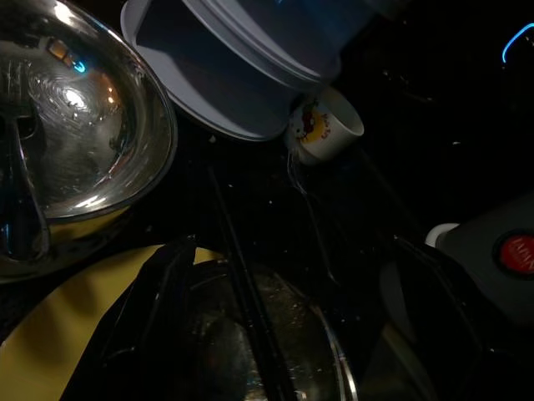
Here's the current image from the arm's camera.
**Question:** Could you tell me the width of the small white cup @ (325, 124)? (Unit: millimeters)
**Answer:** The small white cup @ (325, 124) is approximately 83mm in width.

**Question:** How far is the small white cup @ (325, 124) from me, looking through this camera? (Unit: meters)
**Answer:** In camera coordinates, the small white cup @ (325, 124) has a depth of 0.380m.

